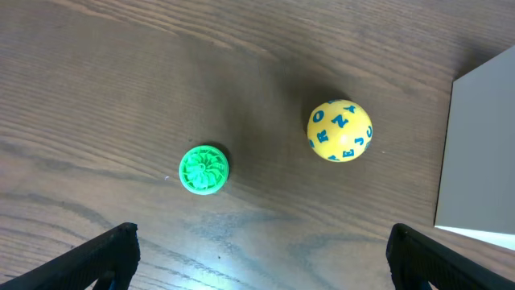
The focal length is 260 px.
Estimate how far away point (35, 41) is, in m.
0.325
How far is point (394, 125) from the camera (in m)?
0.317
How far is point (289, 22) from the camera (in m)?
0.343
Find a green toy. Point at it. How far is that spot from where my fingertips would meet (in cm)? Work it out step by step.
Where the fingertips would meet: pixel (257, 238), depth ≈ 9.5 cm
Green toy: pixel (204, 164), depth ≈ 27.2 cm
Ahead = object depth − fingertip depth = 27.2 − 9.5 = 17.7 cm
Right of the fingertips ≈ -5.6 cm
Down from the fingertips ≈ -1.4 cm
Total distance = √(ahead² + right² + down²) = √(17.7² + (-5.6)² + (-1.4)²) = 18.6 cm
